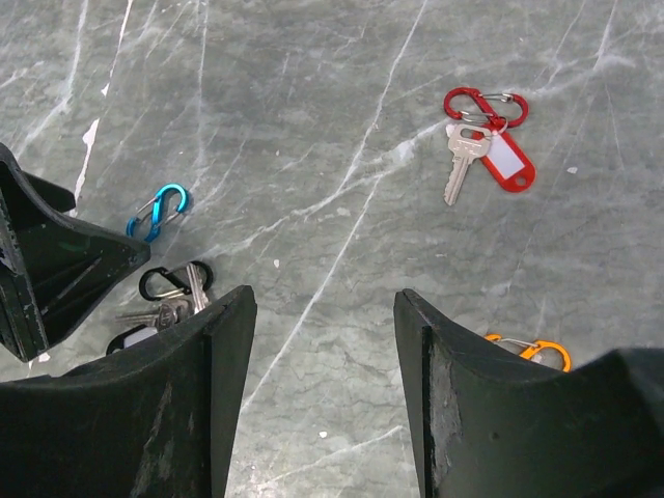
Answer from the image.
- To shift a digital zoom from framing the blue carabiner at x=160, y=201 to framing the silver key at x=467, y=149, which horizontal direction must the view pan in the image, right or left?
- Right
- Would nudging the camera leftward bring the silver key at x=467, y=149 closer to the middle of the view?
- No
